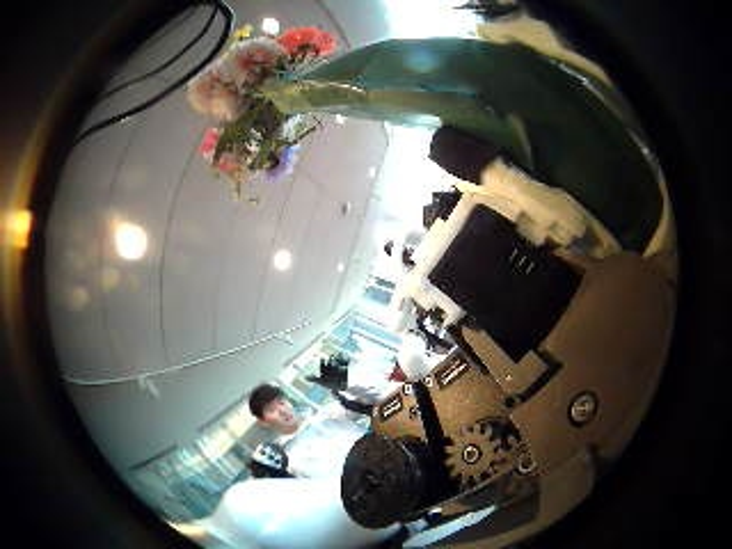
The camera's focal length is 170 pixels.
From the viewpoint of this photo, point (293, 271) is 2.44 m away.
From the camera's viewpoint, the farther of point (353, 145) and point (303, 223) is point (353, 145).
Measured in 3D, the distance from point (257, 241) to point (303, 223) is 0.75 m.
